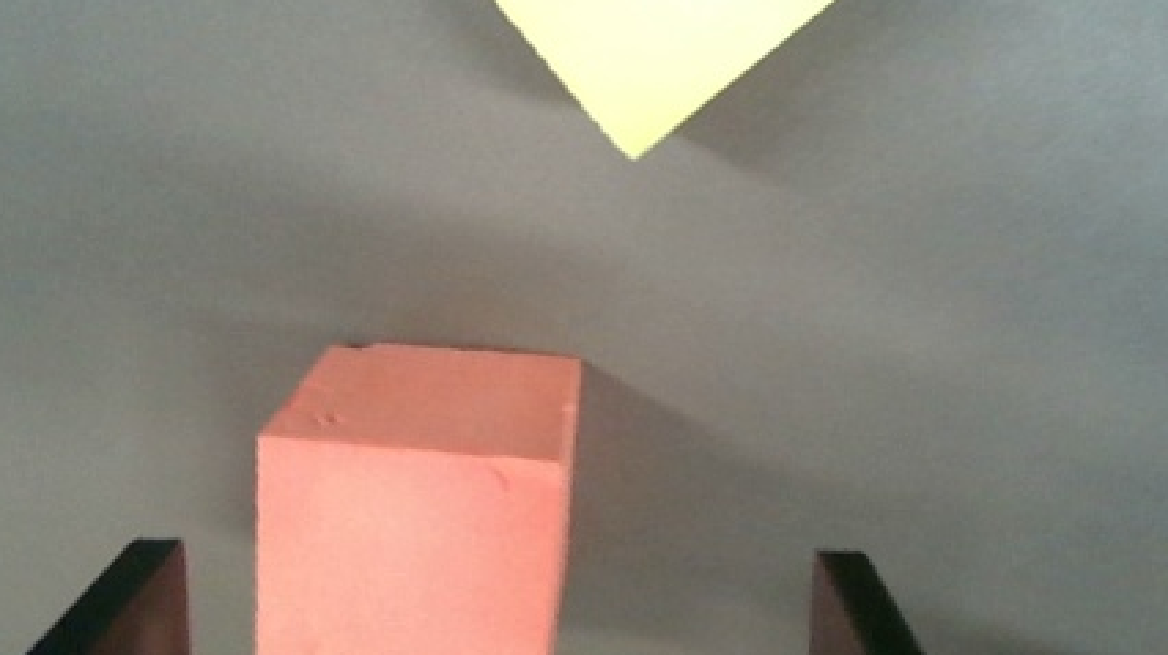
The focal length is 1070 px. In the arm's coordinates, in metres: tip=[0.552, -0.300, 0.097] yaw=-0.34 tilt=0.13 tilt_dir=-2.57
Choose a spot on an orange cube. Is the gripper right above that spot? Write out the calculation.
Orange cube: pixel (418, 527)
Spot straight below the gripper: (533, 478)
Error right in the image ~ -0.024 m
Error up in the image ~ -0.011 m
Image right, in the arm's axes = (cos(yaw), sin(yaw)) = (cos(-0.34), sin(-0.34)) = (0.943, -0.333)
Image up, in the arm's axes = (-sin(yaw), cos(yaw)) = (0.333, 0.943)
Move = error right * image right + error up * image up = -0.024 * (0.943, -0.333) + (-0.011) * (0.333, 0.943) = (-0.026, -0.002) m
New position = tip + move = (0.552, -0.300) + (-0.026, -0.002) = (0.526, -0.302) m
Length of the move = sqrt((-0.026)**2 + (-0.002)**2) = 0.026 m
Lined up (within 0.02 m)? 0.026 >= 0.02, so no
